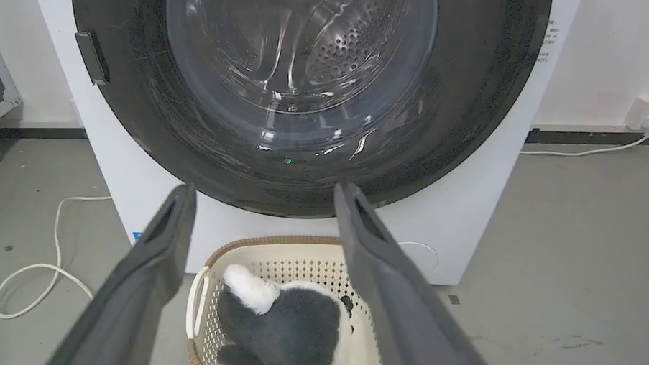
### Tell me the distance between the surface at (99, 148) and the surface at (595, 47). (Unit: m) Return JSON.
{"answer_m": 1.166}

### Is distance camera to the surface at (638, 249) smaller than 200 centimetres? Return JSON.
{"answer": true}

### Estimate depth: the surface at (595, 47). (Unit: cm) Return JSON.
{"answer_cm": 95.8}

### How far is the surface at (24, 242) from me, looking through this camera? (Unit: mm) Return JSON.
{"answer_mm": 730}

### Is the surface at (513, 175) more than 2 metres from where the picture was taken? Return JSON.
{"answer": false}

